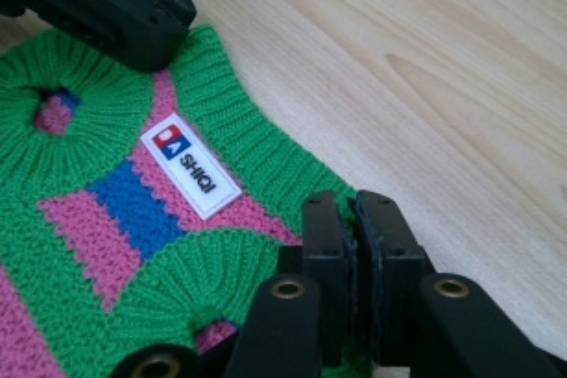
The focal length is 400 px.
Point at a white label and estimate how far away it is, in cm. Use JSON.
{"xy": [204, 181], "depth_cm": 10.5}
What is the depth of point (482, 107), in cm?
14.1
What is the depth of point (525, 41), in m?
0.155
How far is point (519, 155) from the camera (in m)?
0.132
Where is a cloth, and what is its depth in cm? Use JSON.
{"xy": [82, 271], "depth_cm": 9.4}
